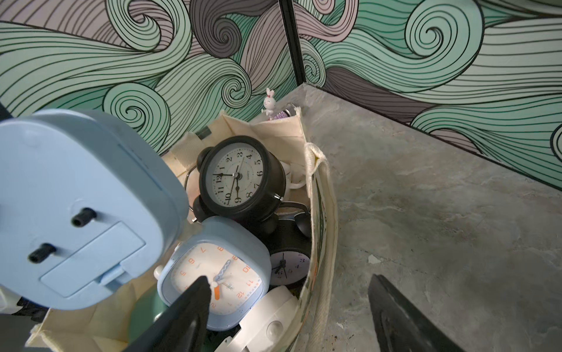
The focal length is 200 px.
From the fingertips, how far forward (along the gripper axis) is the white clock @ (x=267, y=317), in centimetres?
3.9 centimetres.

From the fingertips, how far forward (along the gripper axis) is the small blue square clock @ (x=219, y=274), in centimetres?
6.6 centimetres.

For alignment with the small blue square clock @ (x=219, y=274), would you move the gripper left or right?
Left.

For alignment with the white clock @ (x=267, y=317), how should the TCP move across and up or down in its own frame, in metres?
Left: 0.017 metres, then down: 0.092 metres.

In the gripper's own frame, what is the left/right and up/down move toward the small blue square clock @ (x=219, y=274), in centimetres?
Left: 6.5 centimetres, then down: 7.7 centimetres.

